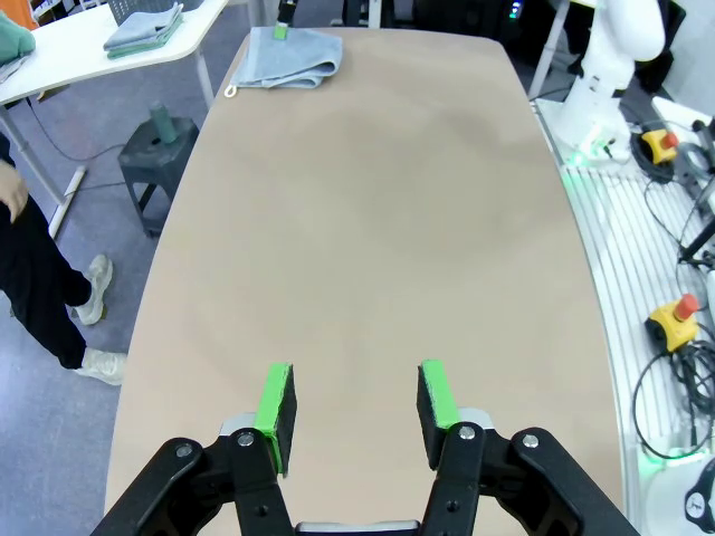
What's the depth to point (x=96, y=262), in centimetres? 142.7
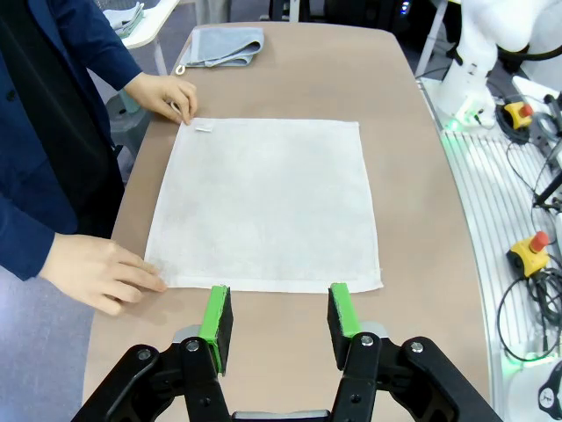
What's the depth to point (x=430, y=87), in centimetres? 86.6
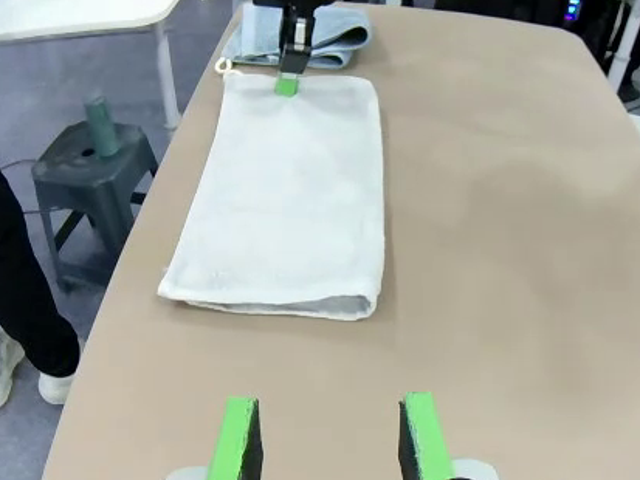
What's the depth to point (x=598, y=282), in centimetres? 49.4
